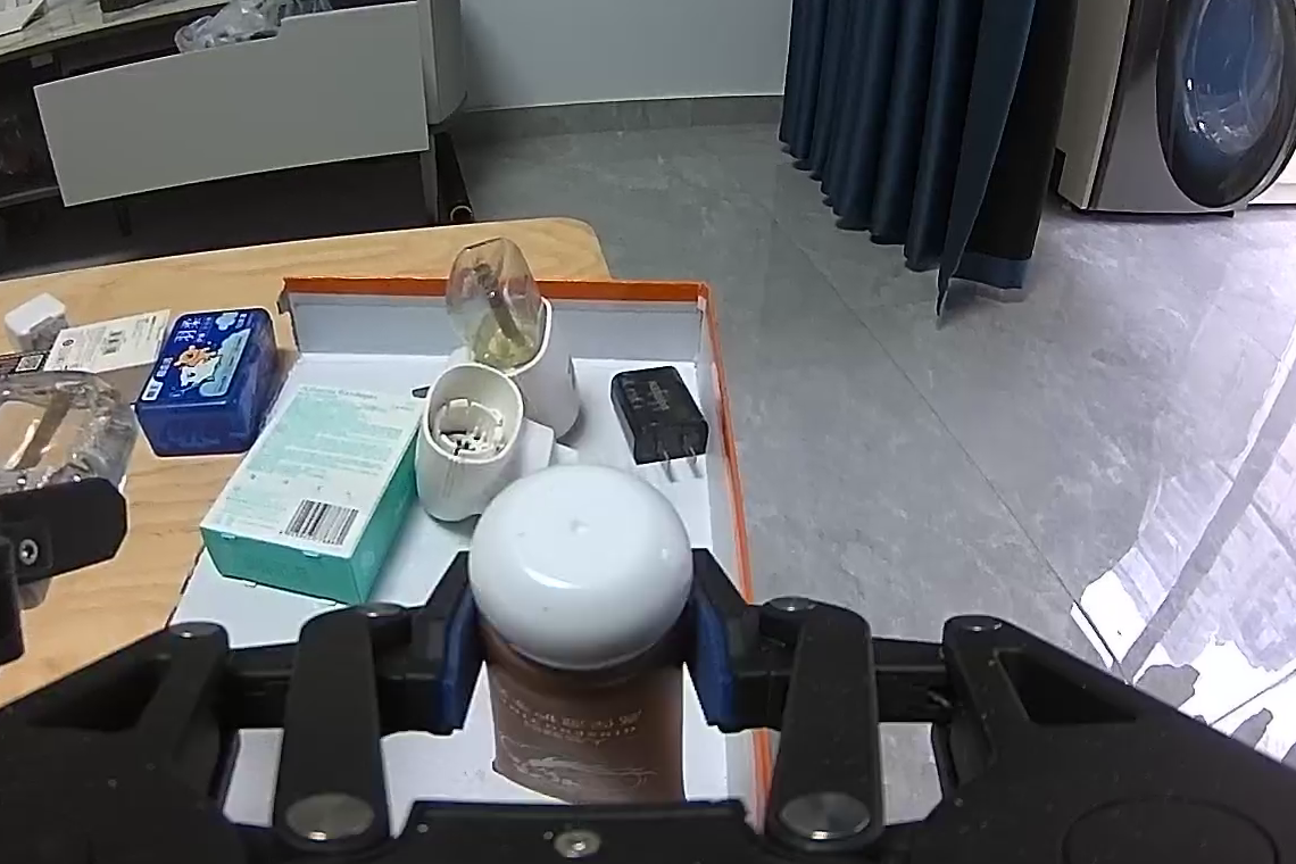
If a gripper is opened to exactly fit the teal box at (309, 516) and then used on the white domed cap at (581, 557), would the opening be too wide or too narrow?
Too wide.
When adding a border on one side to centre the teal box at (309, 516), which side gets the border, left or right?
Left.
If the teal box at (309, 516) were slid straight up to the top edge of the photo, would it still be in the right half?
No.
